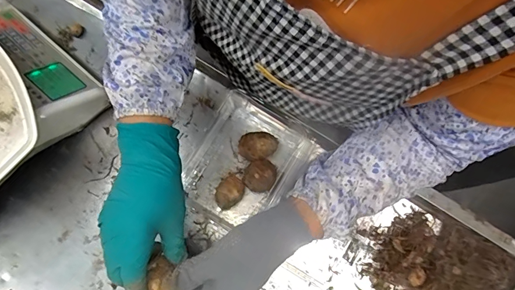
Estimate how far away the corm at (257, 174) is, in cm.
50.4
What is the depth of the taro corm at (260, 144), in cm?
50.9
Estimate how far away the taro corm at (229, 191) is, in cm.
50.4
